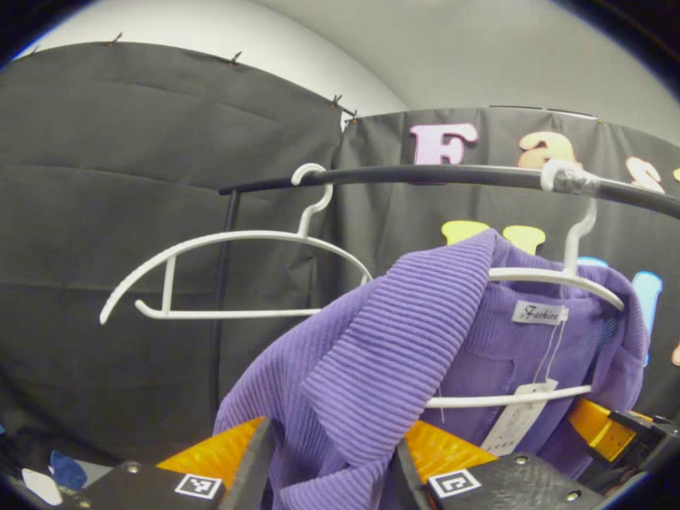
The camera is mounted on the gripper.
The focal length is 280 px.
### Please report the distance between the lens and the point at (428, 166).
25 cm or so.

### Could you estimate how far the point at (377, 346) is from the camera?
I'd estimate 11 cm.

### i need the depth for the point at (351, 116)
I'd say 143 cm.

### distance from camera to the point at (405, 131)?
Looks like 114 cm.

### what is distance between the point at (338, 200) and the point at (351, 116)
I get 71 cm.

### Is it the point at (338, 200) or the point at (233, 304) that's closer to the camera?
The point at (233, 304) is nearer.

